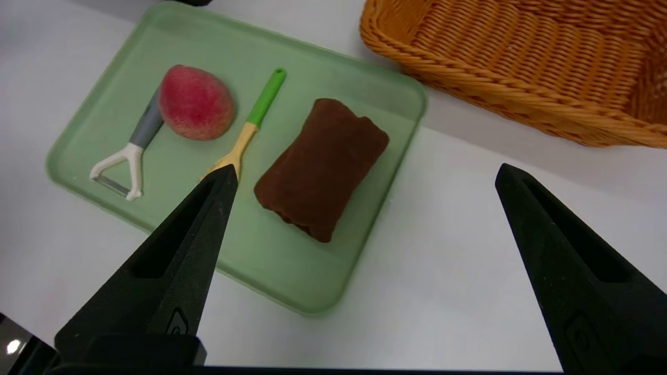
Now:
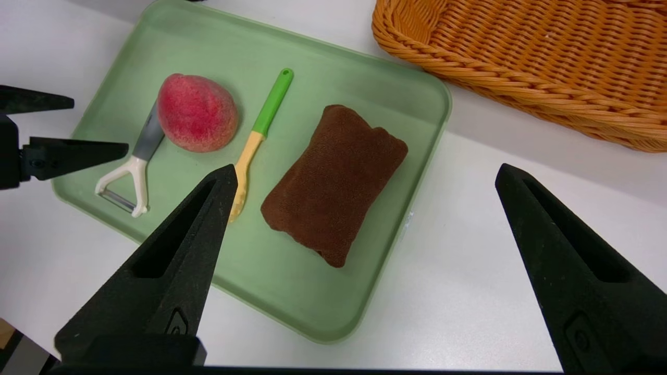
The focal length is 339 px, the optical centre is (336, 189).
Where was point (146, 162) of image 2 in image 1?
[142, 149]
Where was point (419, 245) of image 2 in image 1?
[398, 226]
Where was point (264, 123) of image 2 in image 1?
[258, 115]
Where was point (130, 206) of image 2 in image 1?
[124, 190]
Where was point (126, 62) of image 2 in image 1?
[127, 58]
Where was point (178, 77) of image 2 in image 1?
[180, 67]
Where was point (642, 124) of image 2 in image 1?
[584, 113]
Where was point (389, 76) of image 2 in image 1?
[373, 78]
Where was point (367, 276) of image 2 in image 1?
[350, 255]
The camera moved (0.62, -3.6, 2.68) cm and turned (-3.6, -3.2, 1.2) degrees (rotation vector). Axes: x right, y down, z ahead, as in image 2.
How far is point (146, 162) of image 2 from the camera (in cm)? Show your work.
Match in image 1: (142, 149)
Lens distortion: small
With the camera's turn undone = (142, 149) rotated by (3.6, 3.2, -1.2) degrees = (164, 133)
Disparity in y = 133 - 162 = -29 px
Pixels from centre = 133 - 189 = -56 px
Depth = (focal length * move down - pixels from centre * move ahead) / disparity = (339 * (-3.6) - (-56) * 2.68) / (-29) = (-1220.4 - (-150.08)) / (-29) = -1070.32 / (-29) = 36.9 cm
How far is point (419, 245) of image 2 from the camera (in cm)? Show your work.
Match in image 1: (398, 226)
Lens distortion: small
With the camera's turn undone = (398, 226) rotated by (3.6, 3.2, -1.2) degrees = (418, 203)
Disparity in y = 203 - 245 = -42 px
Pixels from centre = 203 - 189 = 14 px
Depth = (focal length * move down - pixels from centre * move ahead) / disparity = (339 * (-3.6) - 14 * 2.68) / (-42) = (-1220.4 - 37.52) / (-42) = -1257.92 / (-42) = 30.0 cm
